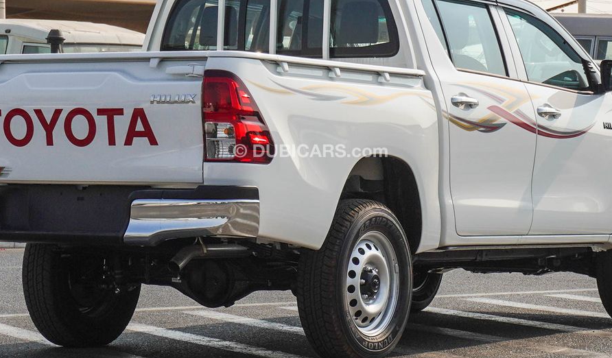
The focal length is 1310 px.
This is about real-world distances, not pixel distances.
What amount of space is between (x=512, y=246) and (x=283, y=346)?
4.88 feet

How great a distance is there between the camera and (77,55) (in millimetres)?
6125

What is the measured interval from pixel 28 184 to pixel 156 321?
2304 mm

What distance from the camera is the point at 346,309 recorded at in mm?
6367

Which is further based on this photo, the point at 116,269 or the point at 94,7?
the point at 94,7

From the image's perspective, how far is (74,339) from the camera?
7.21 metres

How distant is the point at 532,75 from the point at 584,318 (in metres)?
1.88

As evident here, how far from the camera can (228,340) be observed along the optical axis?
7559mm

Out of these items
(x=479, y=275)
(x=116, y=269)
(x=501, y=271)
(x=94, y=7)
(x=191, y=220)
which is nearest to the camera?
(x=191, y=220)

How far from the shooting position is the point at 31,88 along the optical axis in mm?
6160

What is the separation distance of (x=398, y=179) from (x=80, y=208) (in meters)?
1.76

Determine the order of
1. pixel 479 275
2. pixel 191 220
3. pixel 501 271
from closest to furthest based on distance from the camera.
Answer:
1. pixel 191 220
2. pixel 501 271
3. pixel 479 275

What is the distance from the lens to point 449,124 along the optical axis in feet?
23.0

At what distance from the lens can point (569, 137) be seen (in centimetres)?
794

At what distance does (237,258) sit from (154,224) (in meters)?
0.78

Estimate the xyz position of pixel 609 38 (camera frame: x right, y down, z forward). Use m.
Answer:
(7.04, -3.25, 30.23)

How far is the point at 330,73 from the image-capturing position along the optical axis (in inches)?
248

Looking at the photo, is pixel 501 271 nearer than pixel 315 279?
No

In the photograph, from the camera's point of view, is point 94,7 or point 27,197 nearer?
point 27,197

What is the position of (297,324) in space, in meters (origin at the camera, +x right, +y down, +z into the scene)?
(-0.05, 0.92, 8.26)

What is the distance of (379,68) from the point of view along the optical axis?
654 cm

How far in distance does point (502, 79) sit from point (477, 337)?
1.55m

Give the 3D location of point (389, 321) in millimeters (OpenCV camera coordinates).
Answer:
(429, 736, 6739)
